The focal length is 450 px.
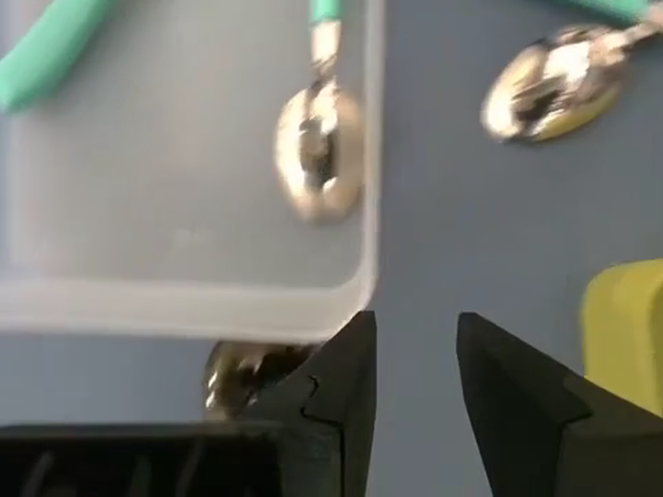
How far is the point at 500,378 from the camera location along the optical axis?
0.243 feet

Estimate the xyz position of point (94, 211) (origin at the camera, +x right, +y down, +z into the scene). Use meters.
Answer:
(-0.109, -0.017, 0.220)

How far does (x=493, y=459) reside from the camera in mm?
78

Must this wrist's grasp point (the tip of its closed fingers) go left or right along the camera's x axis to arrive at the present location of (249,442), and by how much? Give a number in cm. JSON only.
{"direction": "left", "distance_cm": 2.8}

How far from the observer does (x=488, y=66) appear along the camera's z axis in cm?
18.9

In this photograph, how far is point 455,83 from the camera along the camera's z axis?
0.192m

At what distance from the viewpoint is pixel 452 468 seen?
0.642 ft

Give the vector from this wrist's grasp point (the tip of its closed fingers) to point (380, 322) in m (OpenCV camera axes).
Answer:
(0.001, 0.013, 0.092)

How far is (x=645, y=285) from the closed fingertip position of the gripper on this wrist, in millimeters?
78

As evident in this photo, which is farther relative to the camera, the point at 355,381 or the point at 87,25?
the point at 87,25

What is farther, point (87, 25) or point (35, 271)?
point (35, 271)

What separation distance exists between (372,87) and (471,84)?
44 mm

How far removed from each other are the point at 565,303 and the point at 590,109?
0.276 ft

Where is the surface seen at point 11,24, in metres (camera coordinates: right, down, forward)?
(-0.148, -0.105, 0.224)

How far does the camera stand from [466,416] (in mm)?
194

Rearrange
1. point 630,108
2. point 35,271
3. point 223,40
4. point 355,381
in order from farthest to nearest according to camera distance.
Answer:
point 35,271, point 223,40, point 630,108, point 355,381

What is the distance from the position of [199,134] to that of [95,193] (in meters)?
0.057

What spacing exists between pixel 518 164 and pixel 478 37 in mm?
58

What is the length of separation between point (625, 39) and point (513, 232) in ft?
0.306

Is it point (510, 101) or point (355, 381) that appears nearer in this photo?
point (355, 381)

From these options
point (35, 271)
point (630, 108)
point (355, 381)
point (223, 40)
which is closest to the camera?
point (355, 381)

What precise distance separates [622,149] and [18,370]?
297mm

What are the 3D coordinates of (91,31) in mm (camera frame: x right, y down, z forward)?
(-105, -96, 209)

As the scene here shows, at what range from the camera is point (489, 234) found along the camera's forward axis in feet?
0.627

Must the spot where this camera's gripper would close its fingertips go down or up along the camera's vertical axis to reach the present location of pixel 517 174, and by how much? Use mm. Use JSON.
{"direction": "up", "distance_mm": 53}

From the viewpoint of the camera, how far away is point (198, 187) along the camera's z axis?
0.211 m

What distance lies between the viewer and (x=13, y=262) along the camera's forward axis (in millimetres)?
228
